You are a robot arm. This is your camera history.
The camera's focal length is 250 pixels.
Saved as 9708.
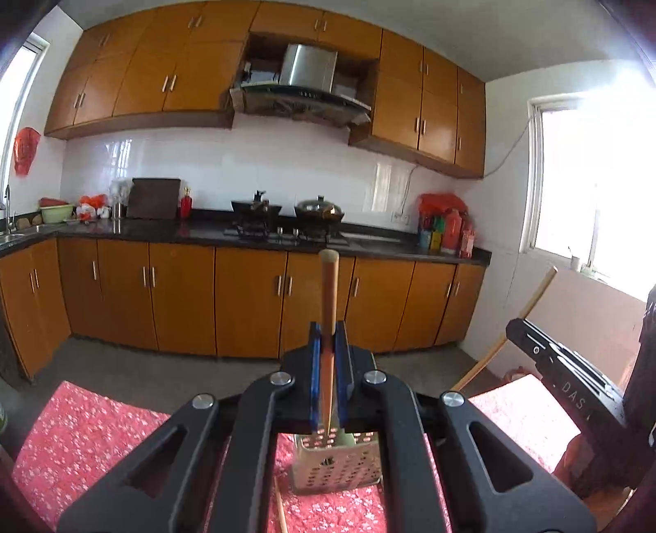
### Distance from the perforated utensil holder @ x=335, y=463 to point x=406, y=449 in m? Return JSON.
{"value_m": 0.25}

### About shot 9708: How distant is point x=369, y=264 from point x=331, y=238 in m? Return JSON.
{"value_m": 0.32}

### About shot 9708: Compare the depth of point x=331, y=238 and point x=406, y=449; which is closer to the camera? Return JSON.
{"value": "point x=406, y=449"}

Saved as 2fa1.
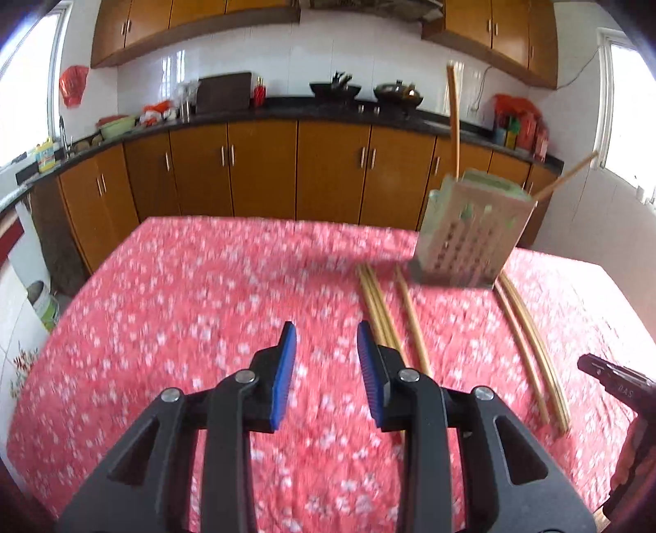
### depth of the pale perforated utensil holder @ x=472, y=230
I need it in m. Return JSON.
{"value_m": 0.26}

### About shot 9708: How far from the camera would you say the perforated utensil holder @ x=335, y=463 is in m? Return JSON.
{"value_m": 0.22}

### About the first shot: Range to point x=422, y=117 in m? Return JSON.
{"value_m": 1.51}

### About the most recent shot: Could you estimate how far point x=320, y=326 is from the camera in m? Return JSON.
{"value_m": 0.25}

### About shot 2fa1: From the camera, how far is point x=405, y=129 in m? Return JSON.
{"value_m": 1.18}

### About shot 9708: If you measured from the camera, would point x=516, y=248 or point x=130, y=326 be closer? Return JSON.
{"value": "point x=130, y=326"}

